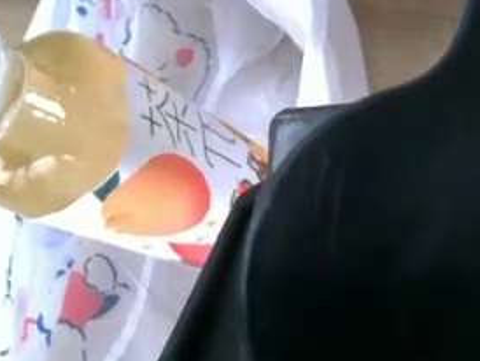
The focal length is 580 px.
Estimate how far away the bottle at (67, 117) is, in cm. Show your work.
True size ≈ 6.5 cm
Edges: (14, 211), (106, 51)
Size in pixels = sqrt((106 - 14)^2 + (211 - 51)^2) = 185 px
Distance from the camera = focal length * true size / size in pixels = 580 * 6.5 / 185 = 20.4 cm
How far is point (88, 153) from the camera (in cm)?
19.8
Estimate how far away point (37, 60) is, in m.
0.195
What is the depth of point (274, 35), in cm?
35.0
